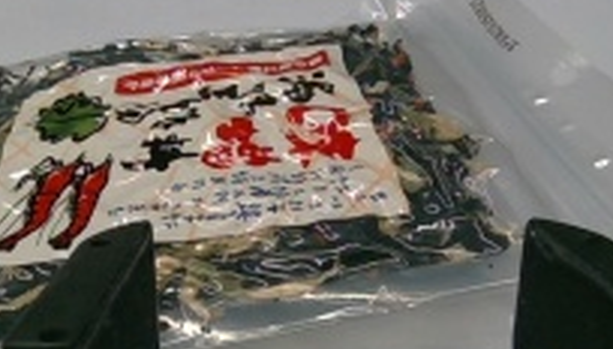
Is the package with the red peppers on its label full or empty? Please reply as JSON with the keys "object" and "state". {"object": "package with red peppers on its label", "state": "full"}
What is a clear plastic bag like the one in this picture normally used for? It is normally used for storing things and keeping them clean or fresh.
Give the depth of the bag at (190,160) relative to the camera. 7.7 in
Guess how far the spot at pixel (527,130) is from the lens. 9.5 in
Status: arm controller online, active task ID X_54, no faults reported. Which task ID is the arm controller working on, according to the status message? The active task ID is X_54.
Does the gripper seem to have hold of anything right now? No, it doesn't appear to be holding anything; its two dark fingers are spread apart in front of the package.
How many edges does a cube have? Twelve edges
How far does the spot at pixel (479,151) lie from the point of view of this shot? 8.0 in
